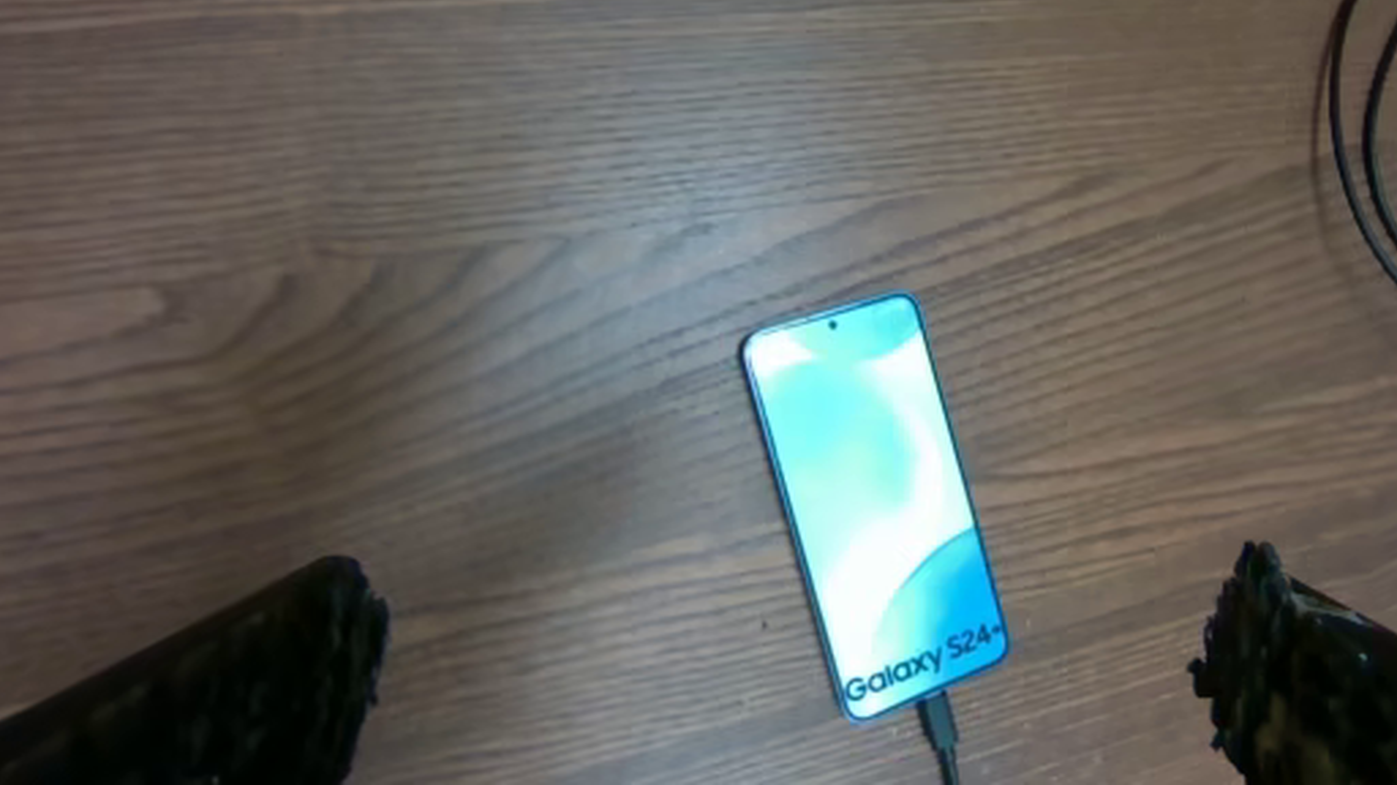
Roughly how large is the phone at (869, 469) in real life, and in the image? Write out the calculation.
Physical size ≈ 15.9 cm
Edges: (825, 311), (932, 694)
Size in pixels = sqrt((932 - 825)^2 + (694 - 311)^2) = 398 px
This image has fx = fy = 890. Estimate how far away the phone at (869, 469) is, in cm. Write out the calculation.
Distance = focal length * physical size / size in pixels = 890 * 15.9 / 398 = 35.6 cm
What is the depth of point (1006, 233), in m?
0.388
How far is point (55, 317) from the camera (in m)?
0.284
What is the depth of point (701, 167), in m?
0.351
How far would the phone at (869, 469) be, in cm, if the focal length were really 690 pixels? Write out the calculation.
Distance = focal length * physical size / size in pixels = 690 * 15.9 / 398 = 27.6 cm
